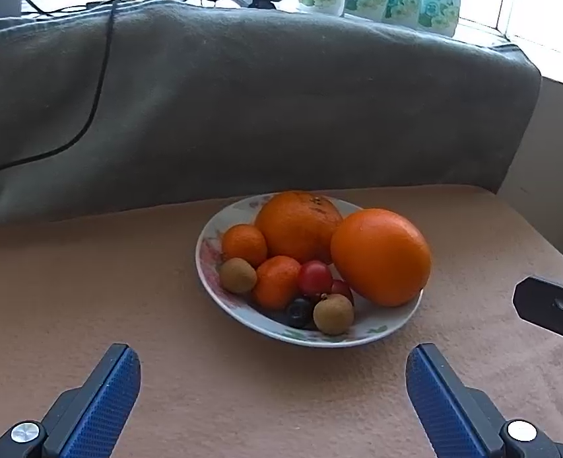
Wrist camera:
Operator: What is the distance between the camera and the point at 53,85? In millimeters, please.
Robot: approx. 273 mm
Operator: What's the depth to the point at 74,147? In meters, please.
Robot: approx. 0.301 m
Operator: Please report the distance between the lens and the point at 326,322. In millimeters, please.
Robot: approx. 256 mm
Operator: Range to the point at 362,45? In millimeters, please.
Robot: approx. 340 mm
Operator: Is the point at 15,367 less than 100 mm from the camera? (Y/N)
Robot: N
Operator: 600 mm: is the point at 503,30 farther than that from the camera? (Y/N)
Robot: Y
